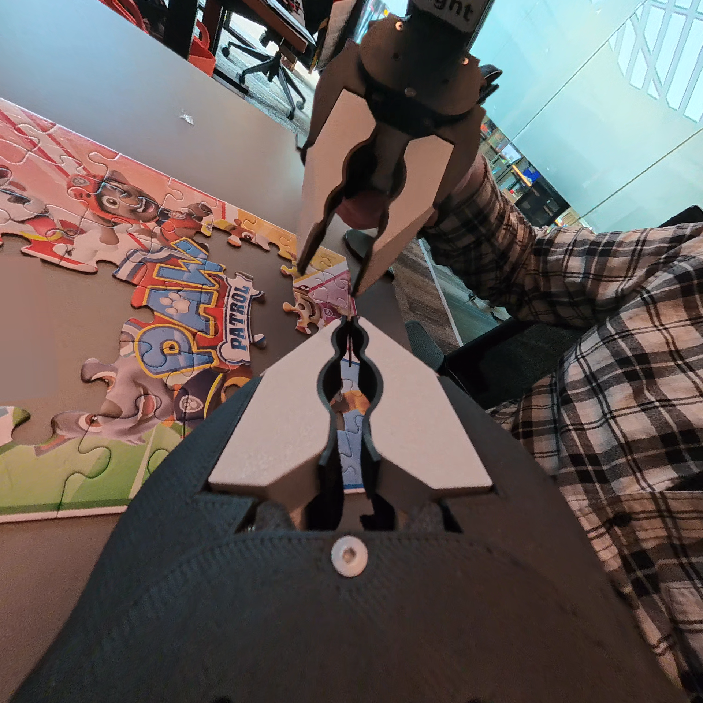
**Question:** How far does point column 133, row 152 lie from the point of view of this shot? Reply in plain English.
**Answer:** The distance between the lens and point column 133, row 152 is 22 cm.

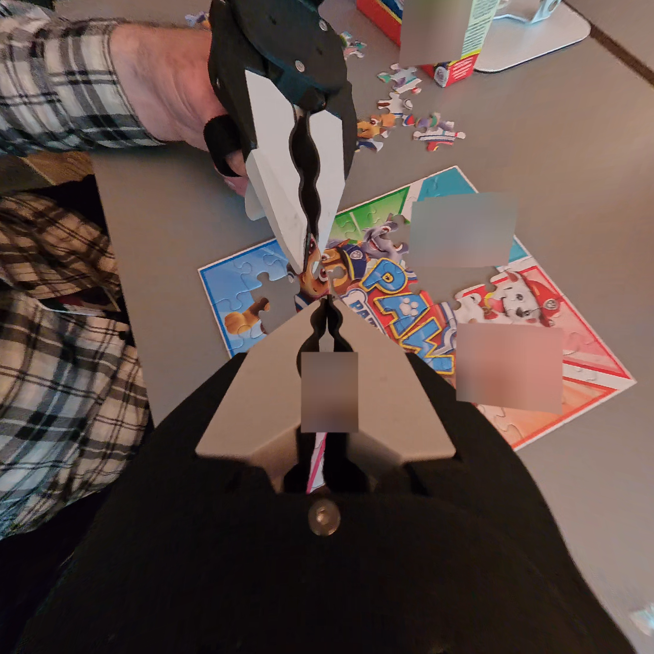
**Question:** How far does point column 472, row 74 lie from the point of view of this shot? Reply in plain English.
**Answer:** The distance between the lens and point column 472, row 74 is 31 cm.

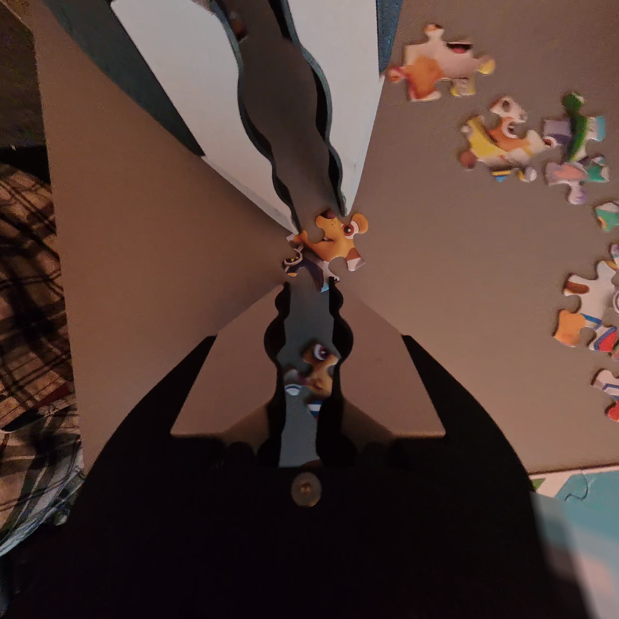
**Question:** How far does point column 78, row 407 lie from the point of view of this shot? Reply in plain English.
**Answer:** The distance between the lens and point column 78, row 407 is 16 cm.

